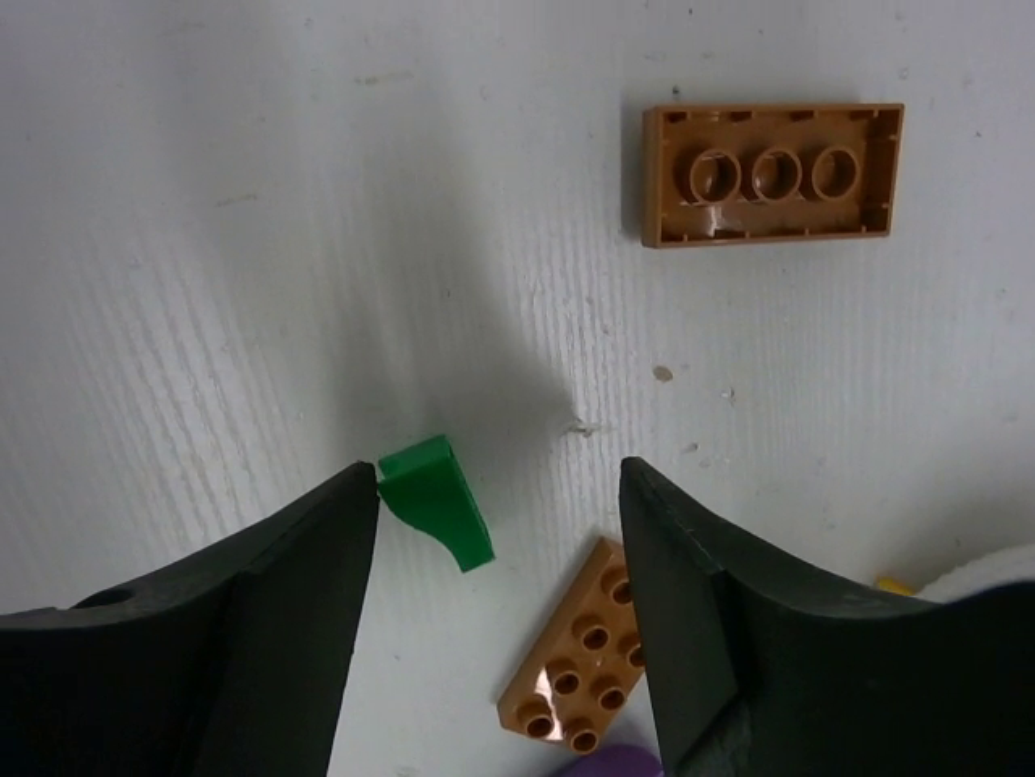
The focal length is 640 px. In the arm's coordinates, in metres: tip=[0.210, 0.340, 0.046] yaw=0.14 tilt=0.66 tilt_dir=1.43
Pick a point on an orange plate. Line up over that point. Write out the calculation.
Orange plate: at (578, 656)
Going straight down, the gripper lands at: (483, 446)
Gap right in the picture ≈ 0.024 m
Gap up in the picture ≈ -0.063 m
Picture right, in the arm's axes = (cos(yaw), sin(yaw)) = (cos(0.14), sin(0.14)) = (0.990, 0.140)
Picture up, in the arm's axes = (-sin(yaw), cos(yaw)) = (-0.140, 0.990)
Move = gap right · picture right + gap up · picture up = 0.024 · (0.990, 0.140) + (-0.063) · (-0.140, 0.990) = (0.033, -0.059) m
New position = tip + move = (0.210, 0.340) + (0.033, -0.059) = (0.243, 0.281) m
Distance to move = √(0.033² + (-0.059)²) = 0.068 m
Lined up to begin with (within 0.02 m)? 0.068 ≥ 0.02, so no
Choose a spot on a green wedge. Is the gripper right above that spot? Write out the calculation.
Green wedge: at (432, 504)
Going straight down, the gripper lands at: (483, 446)
Gap right in the picture ≈ -0.014 m
Gap up in the picture ≈ -0.009 m
Picture right, in the arm's axes = (cos(yaw), sin(yaw)) = (cos(0.14), sin(0.14)) = (0.990, 0.140)
Picture up, in the arm's axes = (-sin(yaw), cos(yaw)) = (-0.140, 0.990)
Move = gap right · picture right + gap up · picture up = -0.014 · (0.990, 0.140) + (-0.009) · (-0.140, 0.990) = (-0.013, -0.011) m
New position = tip + move = (0.210, 0.340) + (-0.013, -0.011) = (0.197, 0.329) m
Distance to move = √((-0.013)² + (-0.011)²) = 0.017 m
Lined up (within 0.02 m)? 0.017 < 0.02, so yes
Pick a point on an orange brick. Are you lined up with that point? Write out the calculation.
Orange brick: at (772, 174)
Going straight down, the gripper lands at: (483, 446)
Gap right in the picture ≈ 0.072 m
Gap up in the picture ≈ 0.069 m
Picture right, in the arm's axes = (cos(yaw), sin(yaw)) = (cos(0.14), sin(0.14)) = (0.990, 0.140)
Picture up, in the arm's axes = (-sin(yaw), cos(yaw)) = (-0.140, 0.990)
Move = gap right · picture right + gap up · picture up = 0.072 · (0.990, 0.140) + 0.069 · (-0.140, 0.990) = (0.062, 0.078) m
New position = tip + move = (0.210, 0.340) + (0.062, 0.078) = (0.272, 0.418) m
Distance to move = √(0.062² + 0.078²) = 0.100 m
Lined up (within 0.02 m)? 0.100 ≥ 0.02, so no
